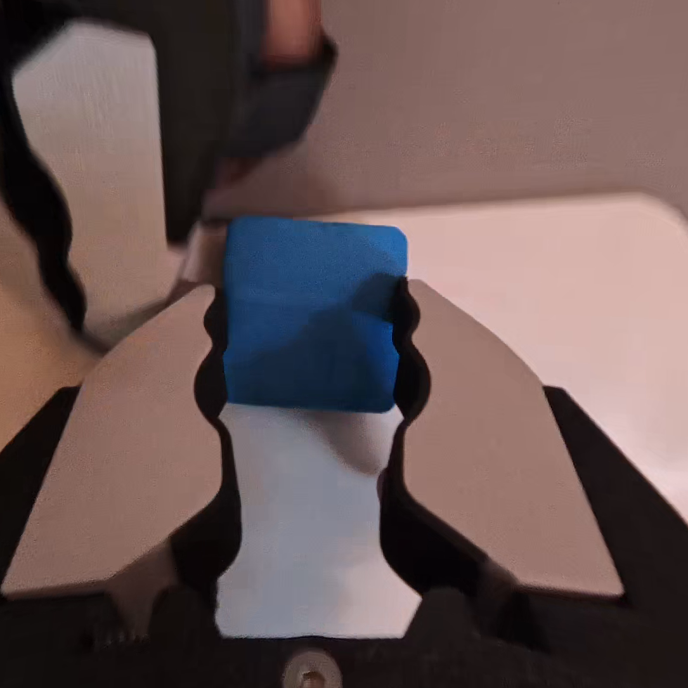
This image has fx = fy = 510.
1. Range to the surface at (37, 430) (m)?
approximately 0.081 m
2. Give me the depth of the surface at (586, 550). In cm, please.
approximately 6.9 cm
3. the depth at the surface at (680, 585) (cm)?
approximately 6.6 cm
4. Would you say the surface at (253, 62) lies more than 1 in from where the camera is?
yes
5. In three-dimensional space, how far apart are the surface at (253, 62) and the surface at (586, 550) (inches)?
approximately 3.5 in
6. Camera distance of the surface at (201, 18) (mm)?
approximately 72 mm
